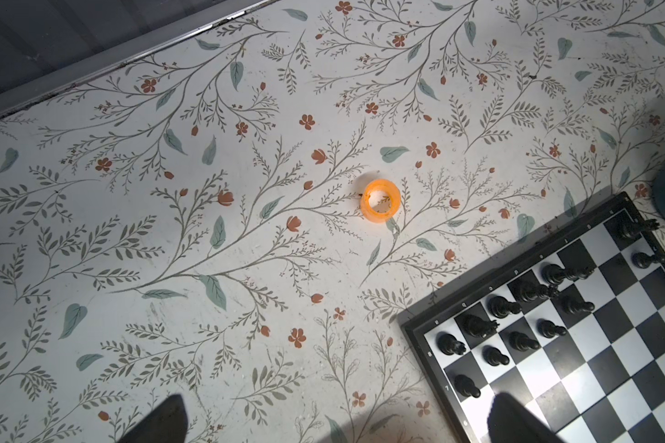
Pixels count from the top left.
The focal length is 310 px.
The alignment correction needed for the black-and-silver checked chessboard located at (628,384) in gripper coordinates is 28.1 cm to the right and 16.4 cm down.
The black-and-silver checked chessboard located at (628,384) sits 35.4 cm from the gripper's fingertips.
